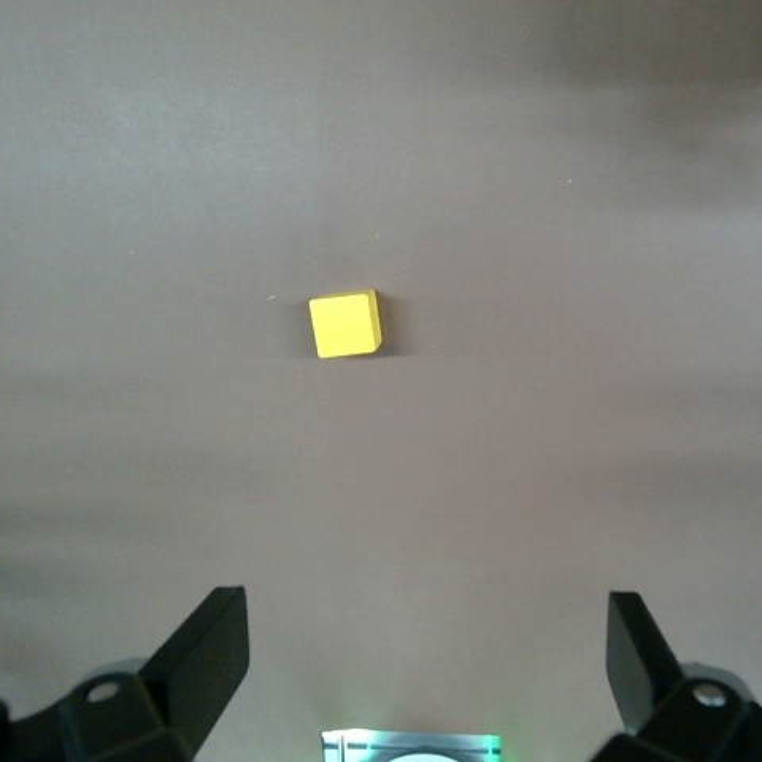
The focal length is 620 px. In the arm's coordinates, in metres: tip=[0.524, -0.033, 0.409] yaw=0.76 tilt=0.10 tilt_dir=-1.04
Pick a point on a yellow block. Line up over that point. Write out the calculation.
Yellow block: pixel (345, 318)
Where the gripper would land: (467, 353)
Offset right in the image ≈ -0.101 m
Offset up in the image ≈ 0.038 m
Image right, in the arm's axes = (cos(yaw), sin(yaw)) = (cos(0.76), sin(0.76)) = (0.725, 0.689)
Image up, in the arm's axes = (-sin(yaw), cos(yaw)) = (-0.689, 0.725)
Move = offset right * image right + offset up * image up = -0.101 * (0.725, 0.689) + 0.038 * (-0.689, 0.725) = (-0.099, -0.042) m
Goal = tip + move = (0.524, -0.033) + (-0.099, -0.042) = (0.425, -0.075) m
Distance to move = sqrt((-0.099)^2 + (-0.042)^2) = 0.108 m
Lined up to begin with (within 0.02 m)? 0.108 >= 0.02, so no
